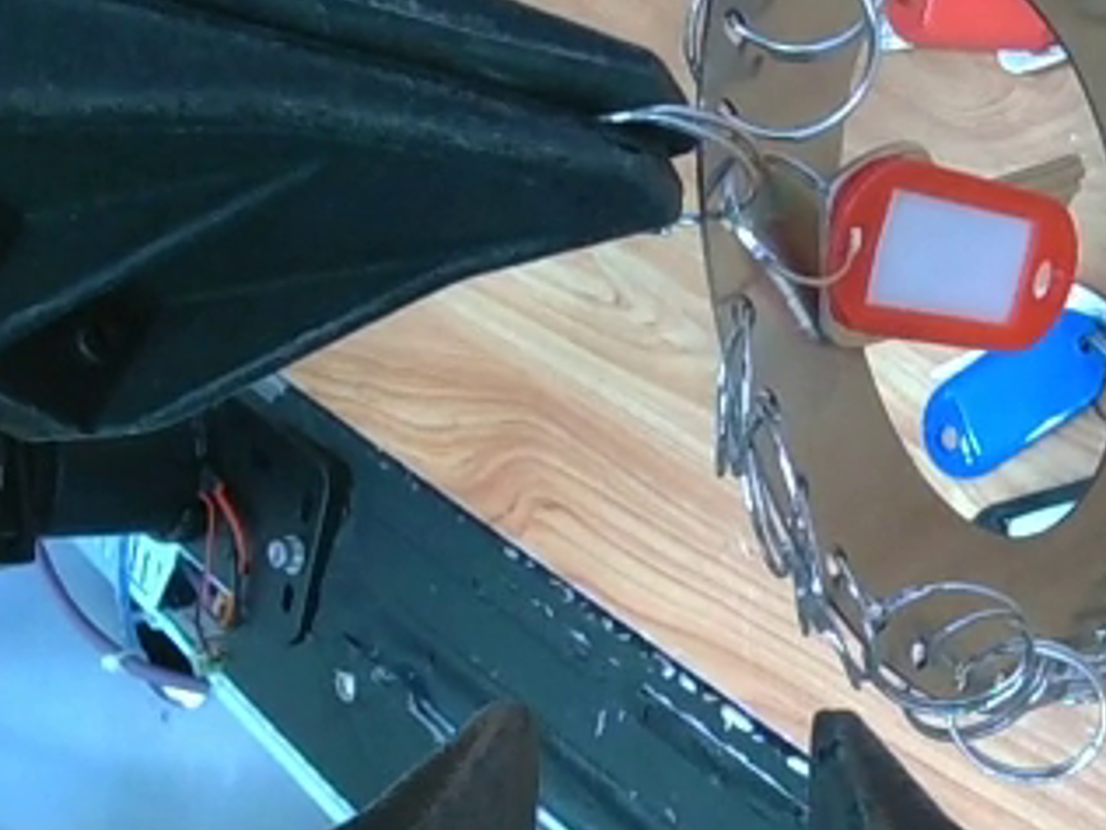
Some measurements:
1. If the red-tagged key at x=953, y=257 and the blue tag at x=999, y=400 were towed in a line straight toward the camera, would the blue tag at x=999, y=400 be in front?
No
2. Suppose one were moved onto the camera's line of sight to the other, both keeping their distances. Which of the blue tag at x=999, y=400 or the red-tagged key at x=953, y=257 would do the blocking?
The red-tagged key
